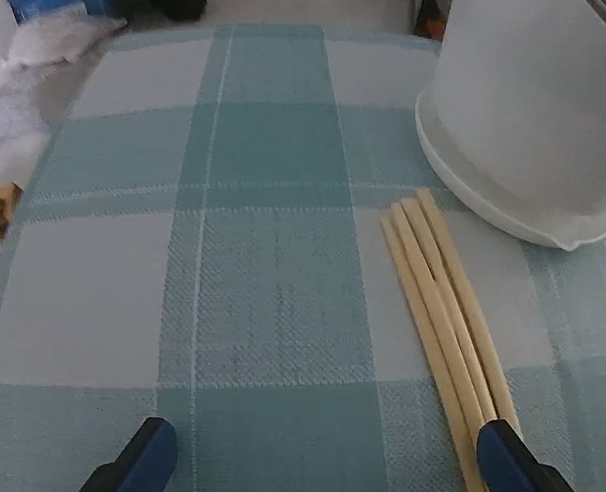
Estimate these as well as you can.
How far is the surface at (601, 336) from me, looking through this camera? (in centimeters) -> 13.4 centimeters
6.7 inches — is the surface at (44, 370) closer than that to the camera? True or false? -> true
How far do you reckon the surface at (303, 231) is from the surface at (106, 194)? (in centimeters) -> 8.9 centimeters
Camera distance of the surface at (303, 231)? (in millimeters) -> 152 millimeters
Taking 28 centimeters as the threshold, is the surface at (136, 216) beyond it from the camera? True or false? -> false
